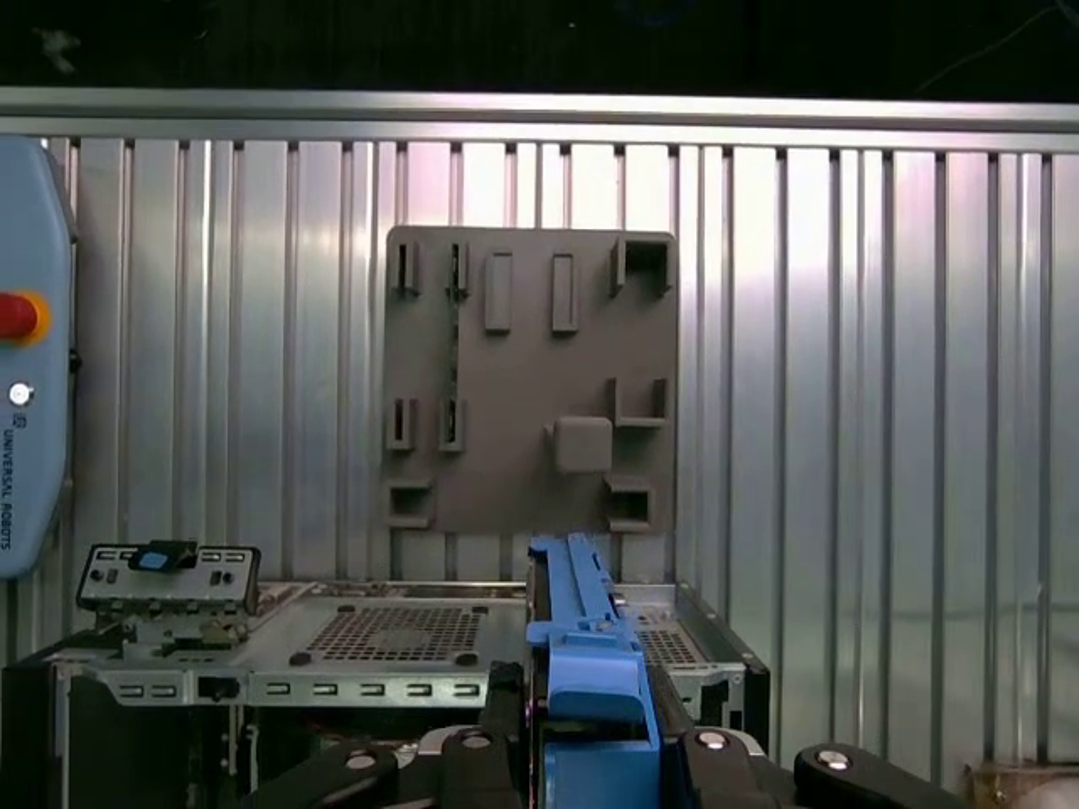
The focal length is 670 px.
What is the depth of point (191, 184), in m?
0.48
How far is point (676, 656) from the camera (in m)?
0.37
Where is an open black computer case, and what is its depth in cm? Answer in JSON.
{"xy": [388, 631], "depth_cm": 36.6}
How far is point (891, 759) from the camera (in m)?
0.49
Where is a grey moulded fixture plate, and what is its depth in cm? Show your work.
Location: (531, 381)
Edges: (528, 531), (533, 231)
Apparent span = √((533 - 528)² + (531 - 231)²) = 300 px
Actual span ≈ 21.2 cm
Distance from the camera = focal length · actual span / apparent span = 670 · 21.2 / 300 = 47.3 cm
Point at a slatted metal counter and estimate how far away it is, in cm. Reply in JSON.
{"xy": [845, 339], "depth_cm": 48.7}
